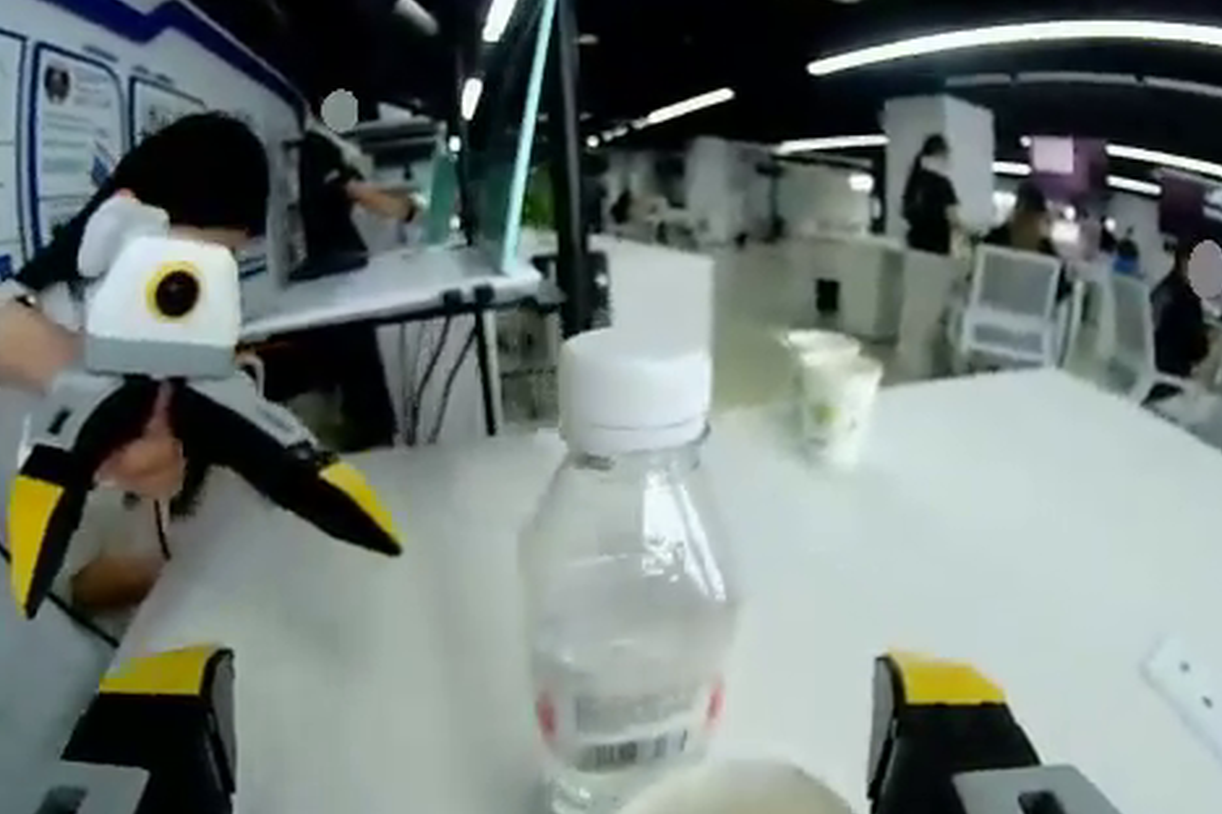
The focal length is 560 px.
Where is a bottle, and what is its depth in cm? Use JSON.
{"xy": [627, 577], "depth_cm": 11.9}
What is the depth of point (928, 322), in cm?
257.9
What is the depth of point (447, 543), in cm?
35.2
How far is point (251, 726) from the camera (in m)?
0.206
